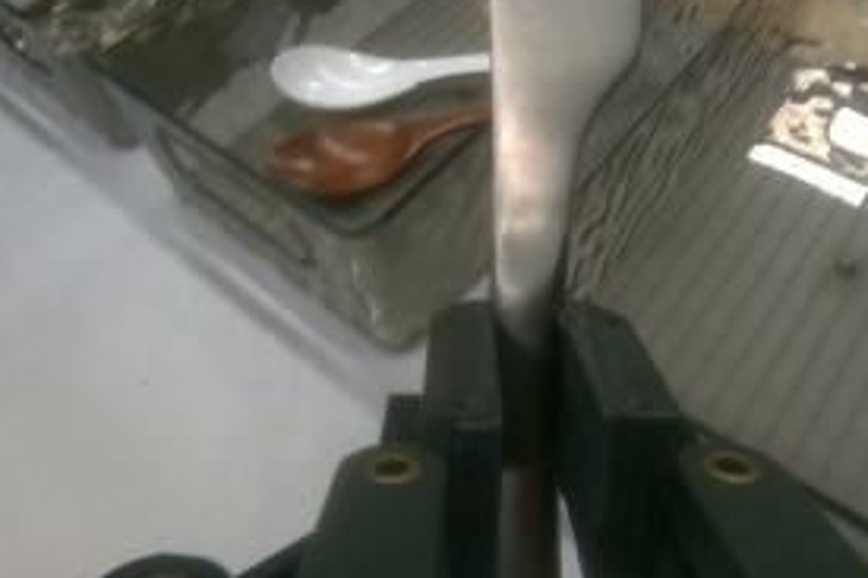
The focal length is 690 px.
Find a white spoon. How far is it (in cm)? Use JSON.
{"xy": [332, 80], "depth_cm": 32.5}
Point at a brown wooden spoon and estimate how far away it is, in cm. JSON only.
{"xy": [336, 159], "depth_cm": 29.1}
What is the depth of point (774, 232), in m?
0.279
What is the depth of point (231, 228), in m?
0.288
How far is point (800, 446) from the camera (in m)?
0.230
